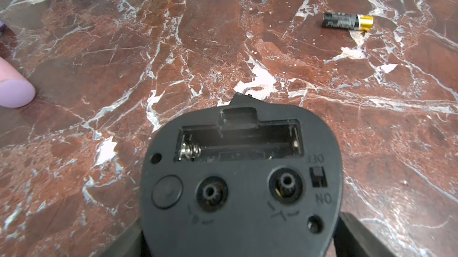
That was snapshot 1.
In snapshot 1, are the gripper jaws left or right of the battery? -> Left.
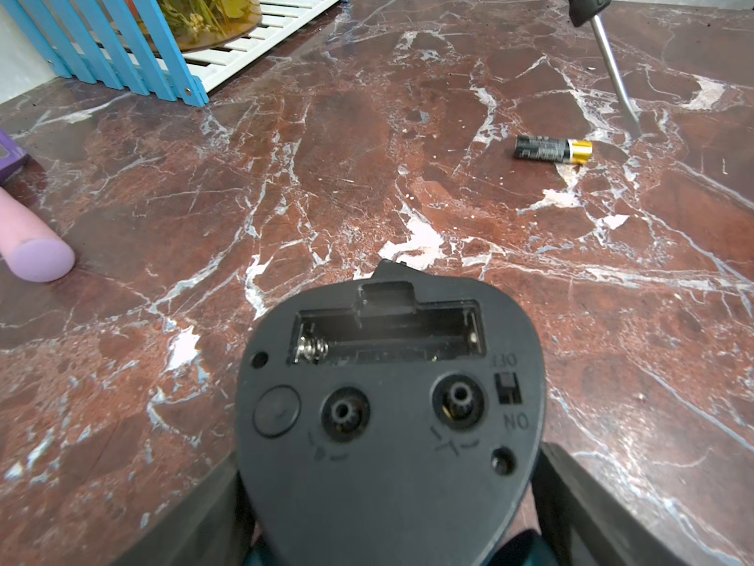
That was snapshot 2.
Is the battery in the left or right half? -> Right.
